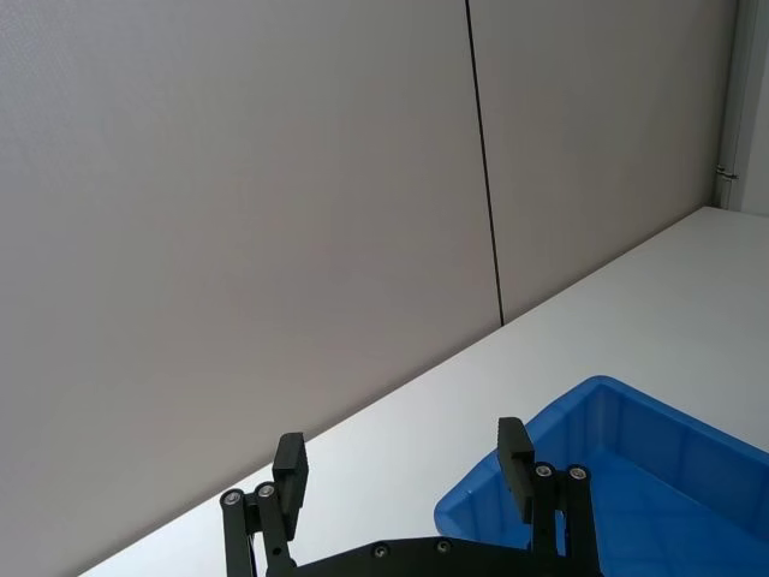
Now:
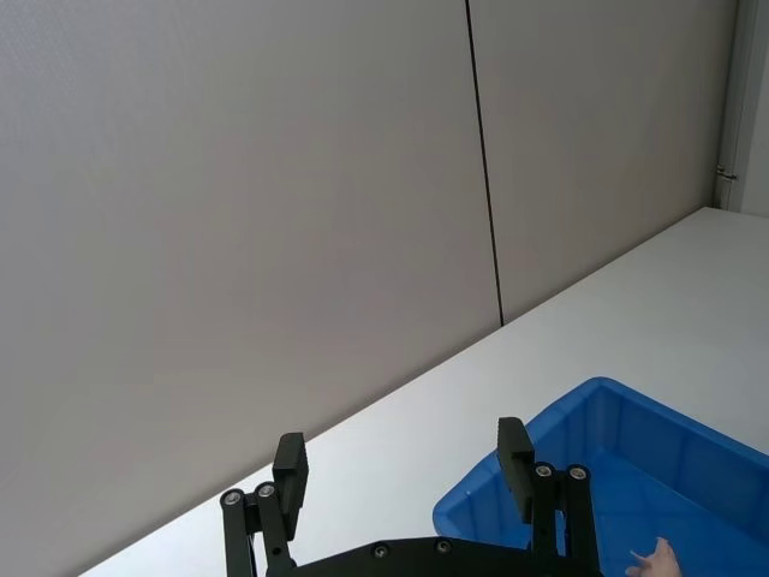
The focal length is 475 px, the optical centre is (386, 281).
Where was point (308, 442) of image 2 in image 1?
[308, 442]
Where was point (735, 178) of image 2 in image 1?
[736, 178]
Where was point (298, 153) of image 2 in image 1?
[298, 152]
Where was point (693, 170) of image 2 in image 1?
[693, 169]
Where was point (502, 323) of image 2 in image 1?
[502, 323]
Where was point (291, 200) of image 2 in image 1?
[291, 199]
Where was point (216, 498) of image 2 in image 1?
[216, 498]
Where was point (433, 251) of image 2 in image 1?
[433, 251]
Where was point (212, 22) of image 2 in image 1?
[211, 21]
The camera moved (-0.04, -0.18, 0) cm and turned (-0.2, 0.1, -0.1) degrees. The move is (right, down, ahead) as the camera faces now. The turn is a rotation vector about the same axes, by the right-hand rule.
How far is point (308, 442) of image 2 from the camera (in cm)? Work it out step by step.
Same point in image 1: (308, 442)
Lens distortion: small
With the camera's turn undone = (308, 442) rotated by (0.2, -0.1, 0.1) degrees = (307, 440)
Shift in y = 440 - 442 = -2 px, too small to triangulate
Estimated depth ~ 43.9 cm
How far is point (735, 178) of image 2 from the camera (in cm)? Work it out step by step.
Same point in image 1: (736, 178)
Lens distortion: small
With the camera's turn undone = (736, 178) rotated by (0.2, -0.1, 0.1) degrees = (735, 177)
Shift in y = 177 - 178 = -1 px, too small to triangulate
Estimated depth ~ 65.8 cm
